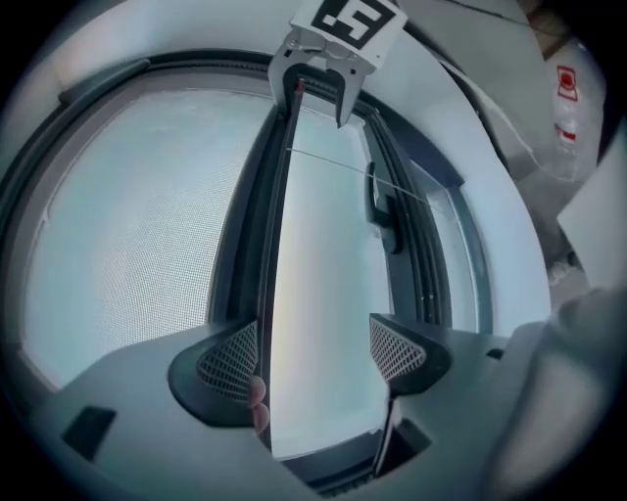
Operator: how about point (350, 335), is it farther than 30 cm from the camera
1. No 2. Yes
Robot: 1
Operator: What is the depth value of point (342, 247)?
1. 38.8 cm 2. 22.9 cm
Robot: 2
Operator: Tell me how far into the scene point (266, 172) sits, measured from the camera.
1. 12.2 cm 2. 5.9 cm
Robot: 1
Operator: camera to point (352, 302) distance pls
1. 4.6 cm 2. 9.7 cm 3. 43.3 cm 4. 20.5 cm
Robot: 4
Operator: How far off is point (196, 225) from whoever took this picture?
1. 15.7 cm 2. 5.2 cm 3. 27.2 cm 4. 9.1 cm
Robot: 1
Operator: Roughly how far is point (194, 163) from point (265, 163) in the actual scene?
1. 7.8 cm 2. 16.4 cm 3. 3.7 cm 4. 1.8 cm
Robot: 2
